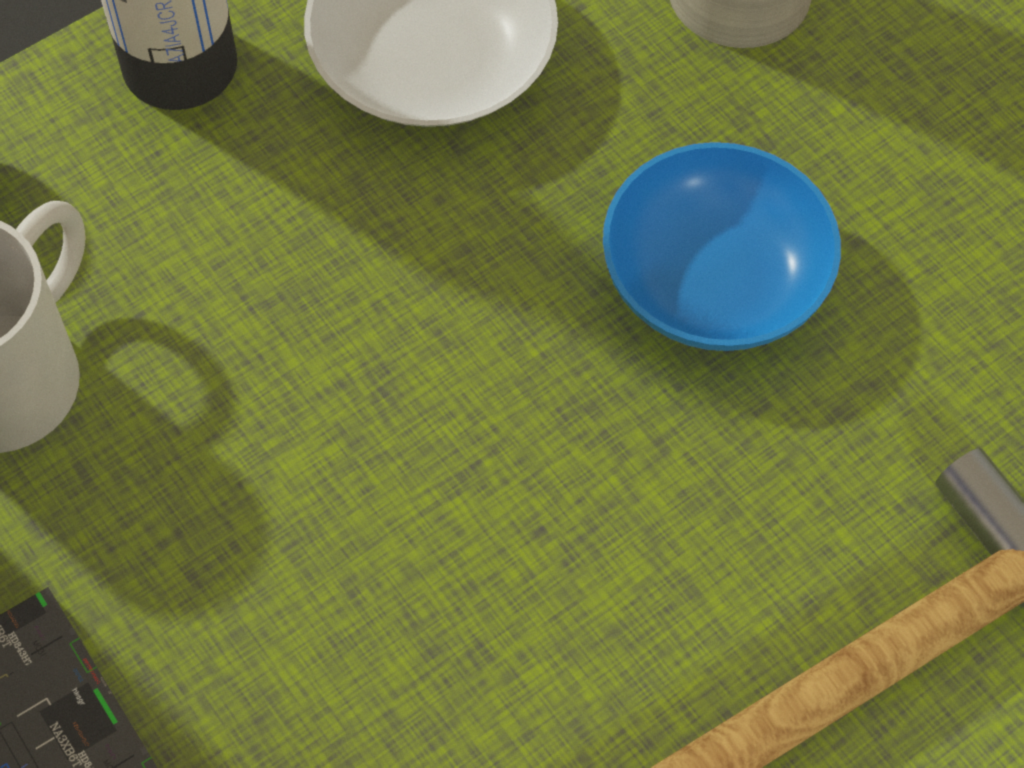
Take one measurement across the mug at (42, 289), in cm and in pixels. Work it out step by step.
Real size ≈ 11.0 cm
Edge pixels: (42, 205), (42, 437)
Size in the image = 437 - 205 = 232 px
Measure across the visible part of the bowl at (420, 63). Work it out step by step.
Real size ≈ 11.6 cm
Edge pixels: (314, 63), (545, 63)
Size in the image = 545 - 314 = 231 px
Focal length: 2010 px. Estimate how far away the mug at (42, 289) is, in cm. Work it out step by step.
Distance = focal length × real size / size in the image = 2010 × 11.0 / 232 = 95.3 cm
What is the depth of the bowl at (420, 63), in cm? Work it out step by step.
Distance = focal length × real size / size in the image = 2010 × 11.6 / 231 = 100.9 cm
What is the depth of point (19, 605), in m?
0.89
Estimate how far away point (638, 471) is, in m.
0.93
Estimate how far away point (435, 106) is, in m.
1.02
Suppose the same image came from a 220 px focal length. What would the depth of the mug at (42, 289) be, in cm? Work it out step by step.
Distance = focal length × real size / size in the image = 220 × 11.0 / 232 = 10.4 cm
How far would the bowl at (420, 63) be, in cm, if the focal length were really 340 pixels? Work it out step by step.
Distance = focal length × real size / size in the image = 340 × 11.6 / 231 = 17.1 cm
